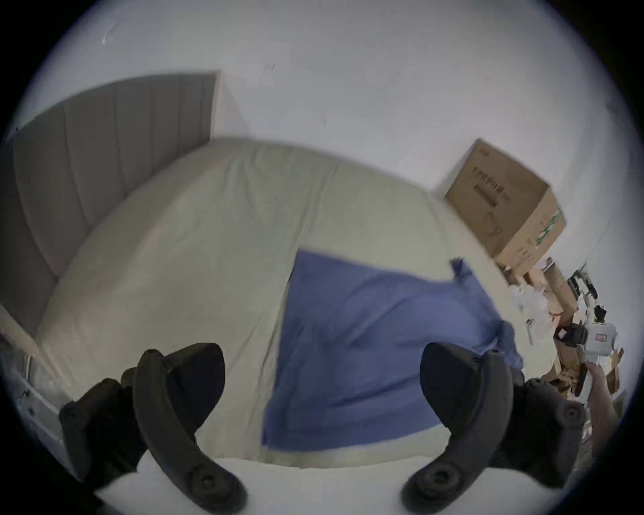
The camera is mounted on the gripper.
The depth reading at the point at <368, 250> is 17.4 inches.
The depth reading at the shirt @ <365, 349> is 10.8 inches.
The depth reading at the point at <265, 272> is 12.8 inches.
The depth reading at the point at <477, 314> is 15.9 inches.
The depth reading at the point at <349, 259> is 15.9 inches.
